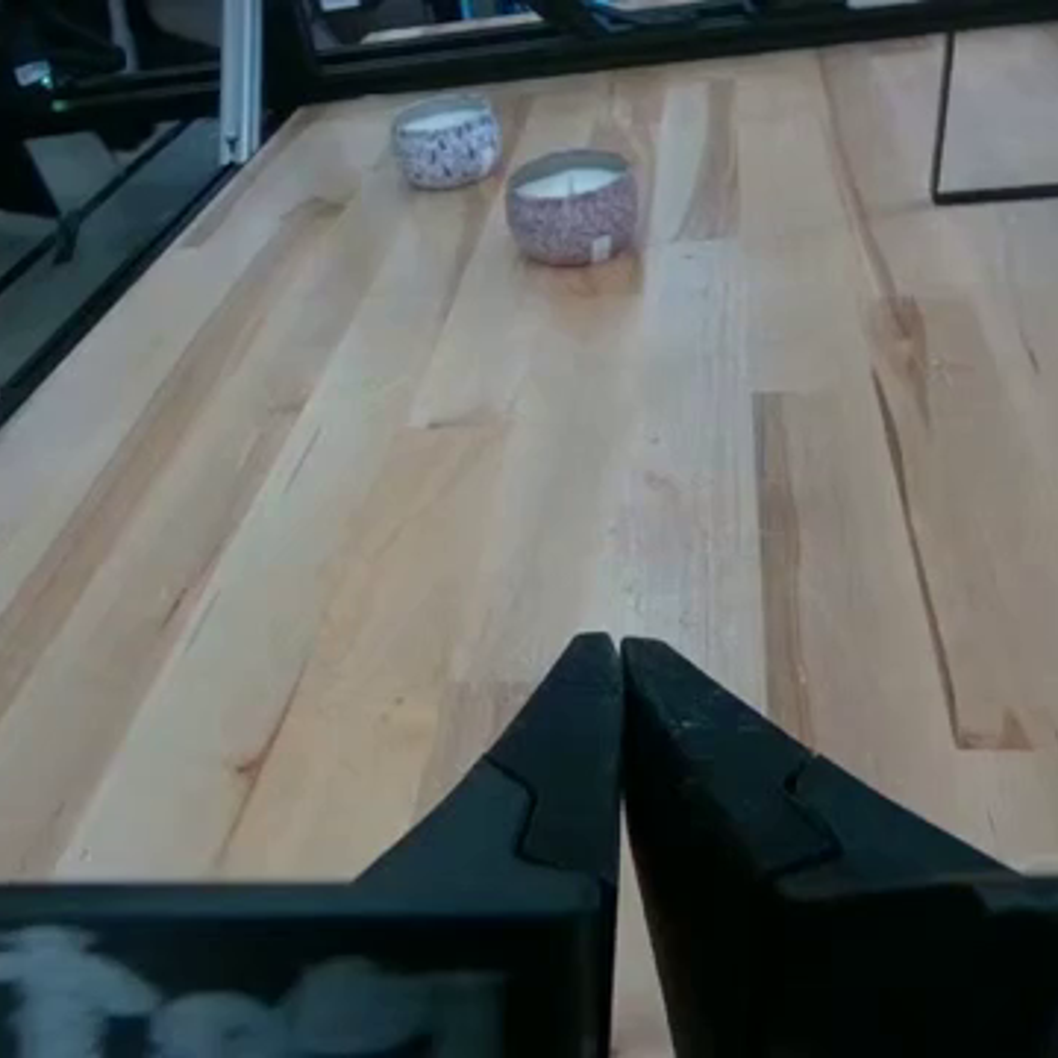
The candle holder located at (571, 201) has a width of 6 centimetres.
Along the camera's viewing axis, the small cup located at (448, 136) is 53 centimetres out.
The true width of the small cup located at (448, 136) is 6 centimetres.
